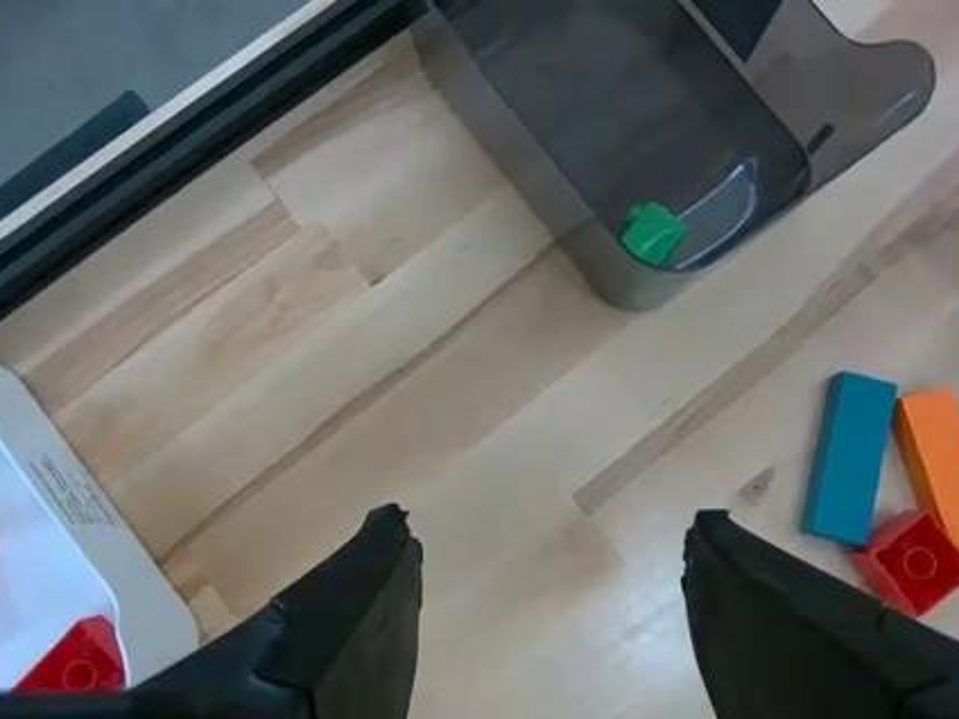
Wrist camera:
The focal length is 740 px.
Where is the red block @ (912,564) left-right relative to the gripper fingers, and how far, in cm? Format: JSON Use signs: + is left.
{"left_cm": -16.6}
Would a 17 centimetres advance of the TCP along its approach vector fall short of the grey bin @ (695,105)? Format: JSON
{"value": true}
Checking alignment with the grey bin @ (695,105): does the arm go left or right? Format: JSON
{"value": "right"}
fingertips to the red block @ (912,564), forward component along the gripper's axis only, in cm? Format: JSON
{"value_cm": 16.8}
